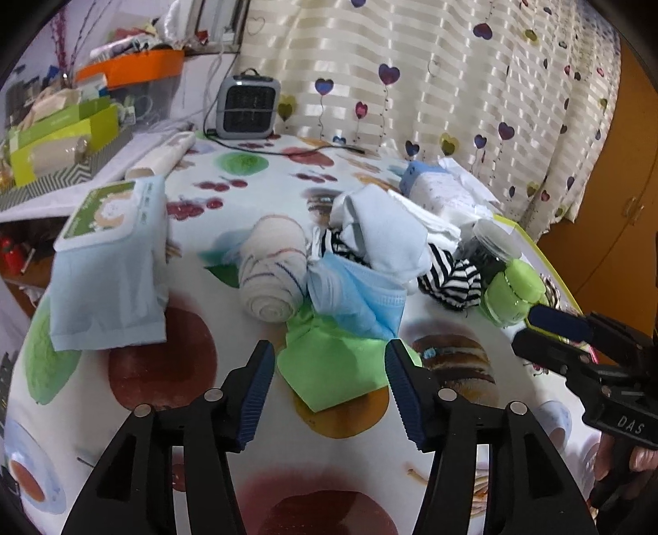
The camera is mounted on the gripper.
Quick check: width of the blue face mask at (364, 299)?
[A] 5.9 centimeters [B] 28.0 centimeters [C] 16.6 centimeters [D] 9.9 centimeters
A

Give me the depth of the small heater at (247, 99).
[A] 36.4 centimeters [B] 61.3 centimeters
A

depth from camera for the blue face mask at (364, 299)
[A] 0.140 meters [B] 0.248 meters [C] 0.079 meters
A

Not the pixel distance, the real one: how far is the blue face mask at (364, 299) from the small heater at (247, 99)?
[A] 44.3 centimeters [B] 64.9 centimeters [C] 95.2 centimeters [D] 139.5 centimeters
A

